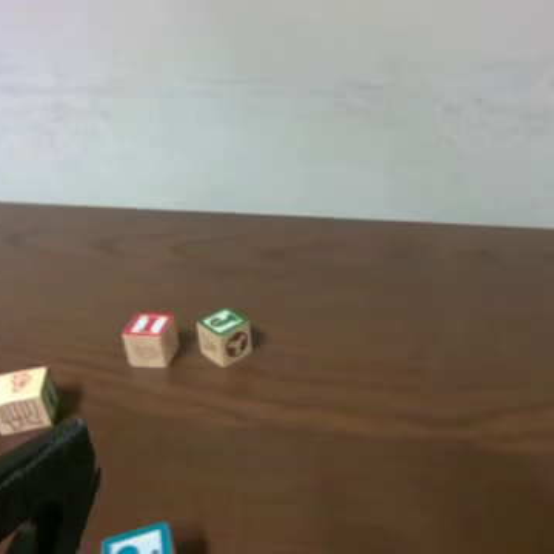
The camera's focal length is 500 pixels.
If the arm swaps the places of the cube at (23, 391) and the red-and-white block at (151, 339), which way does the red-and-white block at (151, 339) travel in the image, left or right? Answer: Left
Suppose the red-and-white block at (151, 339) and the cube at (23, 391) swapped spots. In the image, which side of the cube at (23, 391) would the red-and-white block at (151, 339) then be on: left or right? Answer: Left
